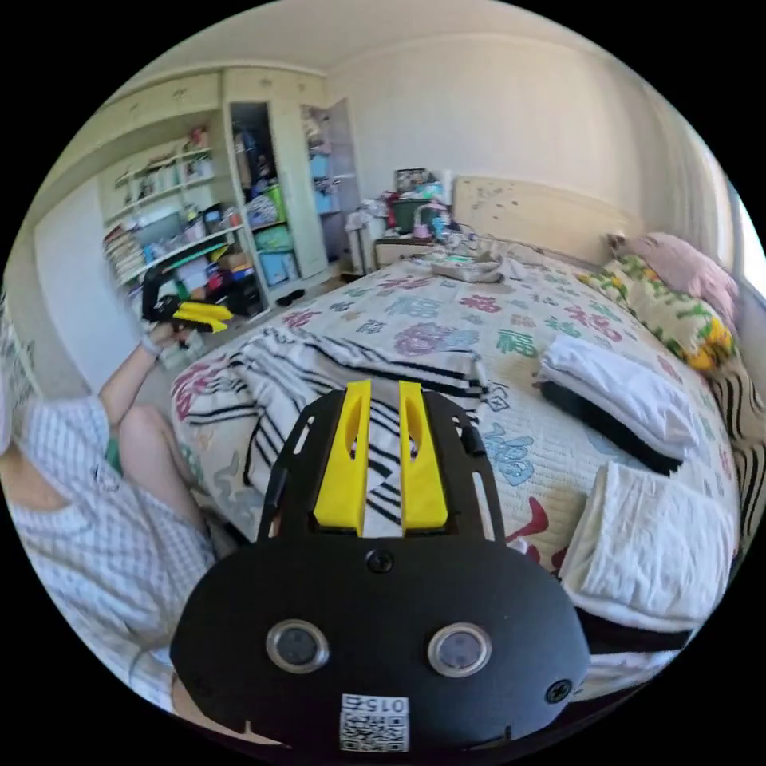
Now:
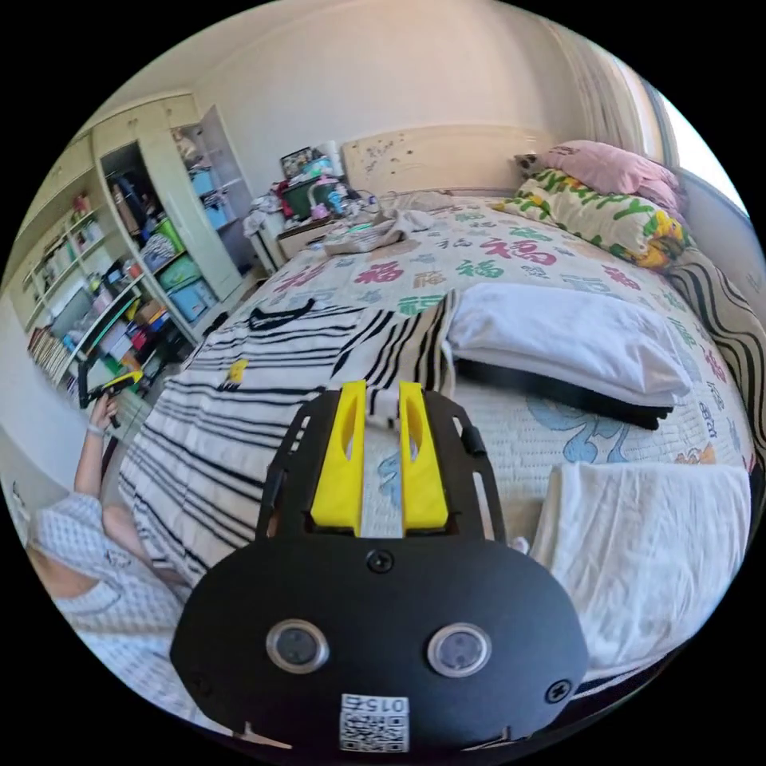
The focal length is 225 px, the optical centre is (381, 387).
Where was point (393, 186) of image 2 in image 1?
[493, 230]
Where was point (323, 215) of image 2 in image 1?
[424, 235]
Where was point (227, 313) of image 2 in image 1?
[304, 291]
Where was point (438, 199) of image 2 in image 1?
[531, 255]
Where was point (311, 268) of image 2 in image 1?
[414, 278]
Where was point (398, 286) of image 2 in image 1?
[497, 318]
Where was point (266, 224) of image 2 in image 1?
[369, 226]
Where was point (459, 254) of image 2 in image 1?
[547, 310]
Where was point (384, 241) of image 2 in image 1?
[486, 278]
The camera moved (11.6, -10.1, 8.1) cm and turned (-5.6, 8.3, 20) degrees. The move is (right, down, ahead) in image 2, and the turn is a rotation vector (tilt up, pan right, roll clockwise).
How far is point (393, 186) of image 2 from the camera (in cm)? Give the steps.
In image 1: (493, 230)
Lens distortion: too large to triangulate
Depth by eye ≈ 163.3 cm
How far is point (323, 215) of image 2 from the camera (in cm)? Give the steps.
In image 1: (424, 235)
Lens distortion: too large to triangulate
Depth by eye ≈ 161.3 cm
